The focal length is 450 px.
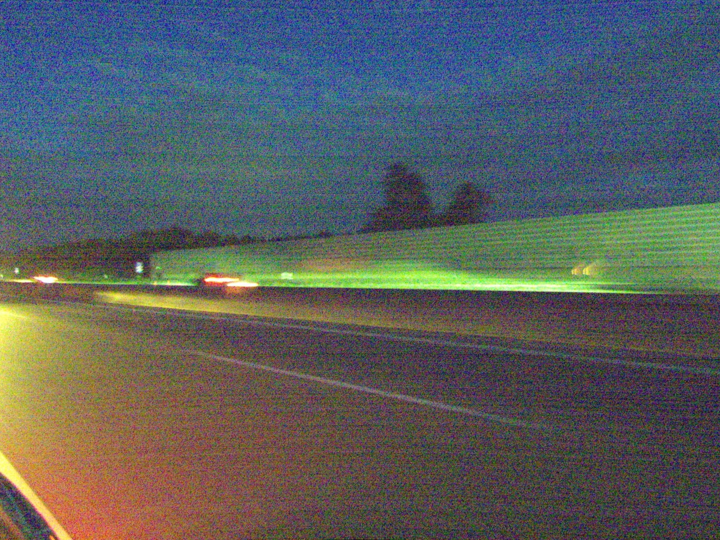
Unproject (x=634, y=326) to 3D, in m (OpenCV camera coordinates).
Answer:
(4.86, 0.97, 7.92)

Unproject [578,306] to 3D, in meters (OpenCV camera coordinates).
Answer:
(4.16, 0.67, 8.52)

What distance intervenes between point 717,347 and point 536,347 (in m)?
2.69

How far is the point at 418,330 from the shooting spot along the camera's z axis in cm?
1078

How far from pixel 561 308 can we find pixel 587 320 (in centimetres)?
52

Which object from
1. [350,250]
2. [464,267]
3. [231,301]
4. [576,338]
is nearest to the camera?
[576,338]

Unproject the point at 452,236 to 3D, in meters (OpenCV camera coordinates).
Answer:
(6.68, -2.31, 32.14)

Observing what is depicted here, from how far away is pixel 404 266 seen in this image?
115ft

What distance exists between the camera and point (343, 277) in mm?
39444

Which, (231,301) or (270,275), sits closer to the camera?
(231,301)

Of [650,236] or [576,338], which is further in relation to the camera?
[650,236]

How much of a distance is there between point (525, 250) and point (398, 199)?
99.9 feet

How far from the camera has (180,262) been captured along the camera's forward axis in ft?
197

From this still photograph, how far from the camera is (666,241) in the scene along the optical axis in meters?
23.6

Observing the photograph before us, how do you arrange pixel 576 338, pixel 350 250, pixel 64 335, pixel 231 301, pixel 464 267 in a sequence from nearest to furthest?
pixel 576 338 < pixel 64 335 < pixel 231 301 < pixel 464 267 < pixel 350 250

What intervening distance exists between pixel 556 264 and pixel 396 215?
32272 millimetres

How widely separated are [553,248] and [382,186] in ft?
123

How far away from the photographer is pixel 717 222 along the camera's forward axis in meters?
22.2

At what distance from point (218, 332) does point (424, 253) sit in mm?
24043

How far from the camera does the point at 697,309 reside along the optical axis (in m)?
7.33

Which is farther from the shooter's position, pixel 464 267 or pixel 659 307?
pixel 464 267

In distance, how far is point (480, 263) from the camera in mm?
30861

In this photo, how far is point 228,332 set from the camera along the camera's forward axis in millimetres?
11486
